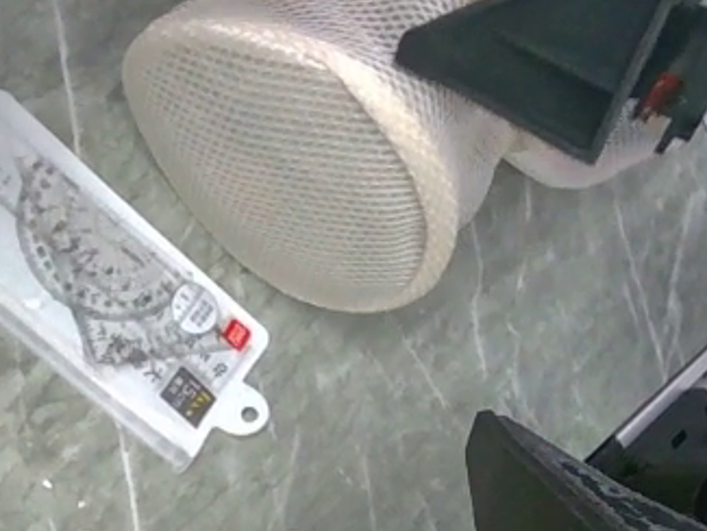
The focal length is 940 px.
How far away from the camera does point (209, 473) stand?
43.2 centimetres

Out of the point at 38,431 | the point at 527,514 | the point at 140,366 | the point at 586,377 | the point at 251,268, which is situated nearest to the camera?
the point at 527,514

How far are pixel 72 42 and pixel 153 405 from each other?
0.573 ft

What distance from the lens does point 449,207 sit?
36.8cm

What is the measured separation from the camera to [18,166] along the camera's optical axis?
406 millimetres

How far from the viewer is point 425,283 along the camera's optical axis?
1.326 feet

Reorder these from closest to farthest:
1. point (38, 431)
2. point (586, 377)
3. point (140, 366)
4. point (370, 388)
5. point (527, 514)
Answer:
point (527, 514)
point (38, 431)
point (140, 366)
point (370, 388)
point (586, 377)

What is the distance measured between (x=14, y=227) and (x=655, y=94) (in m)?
0.262

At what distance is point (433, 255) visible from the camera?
0.388 meters

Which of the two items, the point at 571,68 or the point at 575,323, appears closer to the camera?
the point at 571,68

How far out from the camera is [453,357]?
525mm

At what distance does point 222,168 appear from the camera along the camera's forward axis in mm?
398

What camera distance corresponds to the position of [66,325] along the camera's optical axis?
405mm

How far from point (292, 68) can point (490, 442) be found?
22.6 centimetres

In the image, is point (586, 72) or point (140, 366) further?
point (140, 366)

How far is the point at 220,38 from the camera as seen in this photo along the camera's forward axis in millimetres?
344

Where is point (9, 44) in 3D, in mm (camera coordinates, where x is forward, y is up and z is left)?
(418, 101, 157)

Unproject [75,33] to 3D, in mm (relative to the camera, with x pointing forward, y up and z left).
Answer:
(437, 109, 132)

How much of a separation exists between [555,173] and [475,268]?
0.069m

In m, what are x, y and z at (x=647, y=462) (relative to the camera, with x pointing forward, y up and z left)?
(0.574, -0.118, -0.173)

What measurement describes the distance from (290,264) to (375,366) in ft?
0.303

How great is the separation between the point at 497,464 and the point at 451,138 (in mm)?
235

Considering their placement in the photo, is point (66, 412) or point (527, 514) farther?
point (66, 412)
